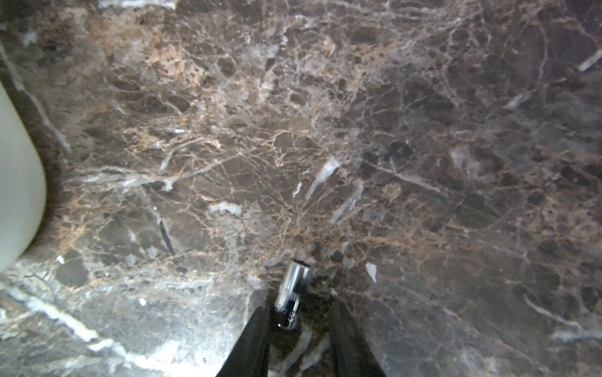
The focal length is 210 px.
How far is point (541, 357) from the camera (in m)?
0.10
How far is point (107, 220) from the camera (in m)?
0.10
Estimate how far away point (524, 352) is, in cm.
9.5
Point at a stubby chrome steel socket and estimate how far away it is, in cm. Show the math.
Position in the image: (298, 276)
Opposite edges: (278, 290), (300, 297)
Size in the image = sqrt((300 - 278)**2 + (297 - 290)**2) = 23 px
Actual size ~ 1.1 cm
Depth = focal length * actual size / size in the image = 210 * 1.1 / 23 = 10.0 cm
